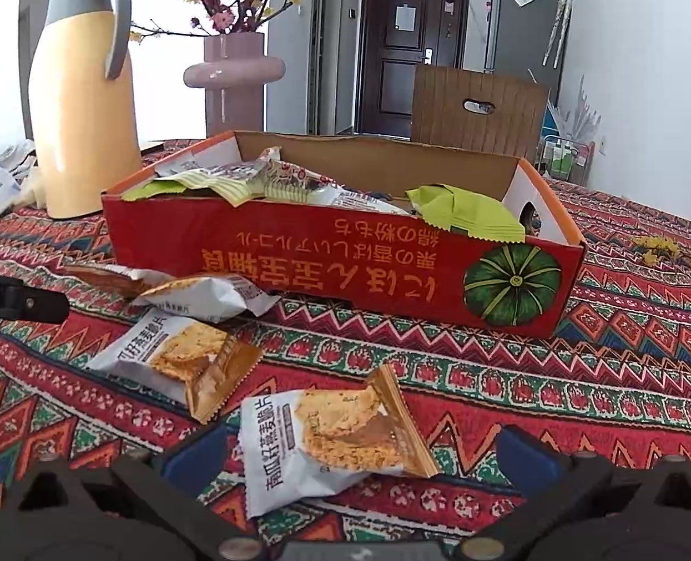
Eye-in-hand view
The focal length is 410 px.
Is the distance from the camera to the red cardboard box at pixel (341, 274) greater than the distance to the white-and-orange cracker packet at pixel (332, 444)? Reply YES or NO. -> YES
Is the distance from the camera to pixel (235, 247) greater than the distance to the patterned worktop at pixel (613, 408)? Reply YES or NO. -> YES
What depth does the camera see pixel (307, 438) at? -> Roughly 15.2 centimetres.
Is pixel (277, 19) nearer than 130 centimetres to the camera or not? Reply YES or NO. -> NO
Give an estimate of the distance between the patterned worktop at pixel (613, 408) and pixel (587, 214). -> I'd say 37.8 centimetres.
